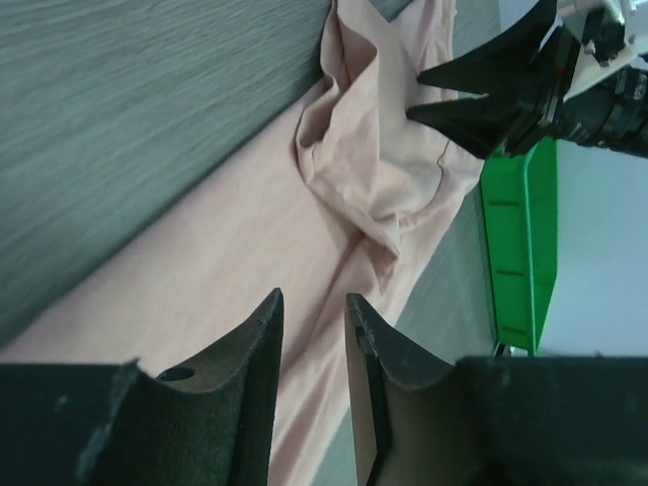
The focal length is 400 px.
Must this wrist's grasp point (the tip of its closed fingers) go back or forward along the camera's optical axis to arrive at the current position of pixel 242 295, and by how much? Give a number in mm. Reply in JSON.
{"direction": "forward", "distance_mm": 74}

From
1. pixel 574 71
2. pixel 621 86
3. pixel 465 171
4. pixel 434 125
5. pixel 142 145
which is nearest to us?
pixel 142 145

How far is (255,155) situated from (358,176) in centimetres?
8.4

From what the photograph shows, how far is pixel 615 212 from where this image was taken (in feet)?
2.281

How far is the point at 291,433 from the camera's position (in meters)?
0.248

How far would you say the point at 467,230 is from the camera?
525mm

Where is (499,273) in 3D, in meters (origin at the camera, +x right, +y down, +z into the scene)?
(0.273, 0.045, 0.618)

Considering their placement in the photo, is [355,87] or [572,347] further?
[572,347]

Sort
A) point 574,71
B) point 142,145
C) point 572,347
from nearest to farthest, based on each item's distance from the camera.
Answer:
point 142,145 → point 574,71 → point 572,347

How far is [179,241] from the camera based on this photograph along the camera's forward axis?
18.9 centimetres

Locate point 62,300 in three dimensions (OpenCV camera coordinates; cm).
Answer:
(-10.1, 2.1, 15.2)

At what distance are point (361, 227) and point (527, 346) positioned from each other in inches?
21.03

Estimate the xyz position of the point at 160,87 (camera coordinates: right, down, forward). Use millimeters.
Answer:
(-74, -71, 177)

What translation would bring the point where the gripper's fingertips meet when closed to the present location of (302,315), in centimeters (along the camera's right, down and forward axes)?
(-1.2, 2.9, 11.6)

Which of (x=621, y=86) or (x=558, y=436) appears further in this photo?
(x=621, y=86)

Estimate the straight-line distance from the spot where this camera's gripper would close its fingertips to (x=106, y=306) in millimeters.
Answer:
89

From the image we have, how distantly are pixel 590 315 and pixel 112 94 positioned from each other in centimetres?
96.1

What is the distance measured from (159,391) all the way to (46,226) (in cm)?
14.0

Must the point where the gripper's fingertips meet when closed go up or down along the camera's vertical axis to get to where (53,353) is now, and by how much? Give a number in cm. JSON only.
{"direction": "down", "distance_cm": 2.3}

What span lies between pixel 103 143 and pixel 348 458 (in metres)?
0.298

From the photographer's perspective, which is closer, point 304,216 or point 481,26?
point 304,216

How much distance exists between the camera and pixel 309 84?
25.6 cm

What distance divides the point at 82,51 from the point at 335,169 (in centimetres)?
15.9

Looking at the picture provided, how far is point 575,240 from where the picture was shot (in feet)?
2.518

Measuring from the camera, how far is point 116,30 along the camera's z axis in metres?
0.161

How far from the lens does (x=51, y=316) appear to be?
14.9 centimetres

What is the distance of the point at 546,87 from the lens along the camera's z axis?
248mm
